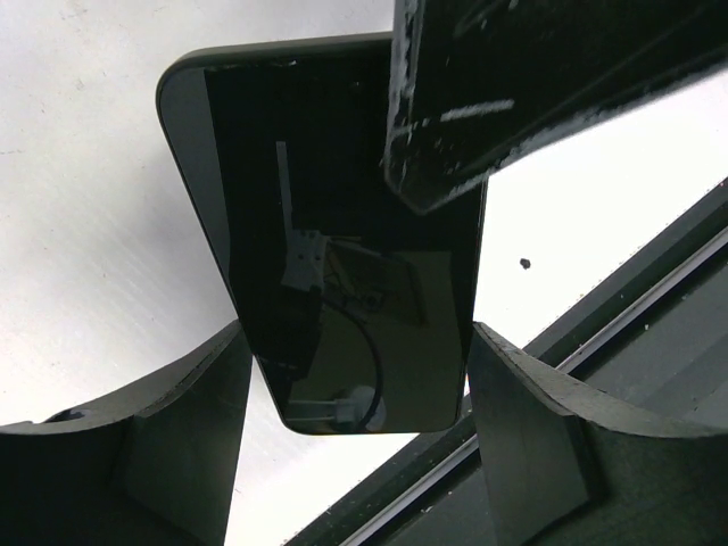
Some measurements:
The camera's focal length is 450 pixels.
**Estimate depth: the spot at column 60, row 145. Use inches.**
6.4

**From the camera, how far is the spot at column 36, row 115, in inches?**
6.2

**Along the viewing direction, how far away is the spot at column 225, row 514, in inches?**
4.6

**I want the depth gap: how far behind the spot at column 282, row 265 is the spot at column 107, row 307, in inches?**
2.5

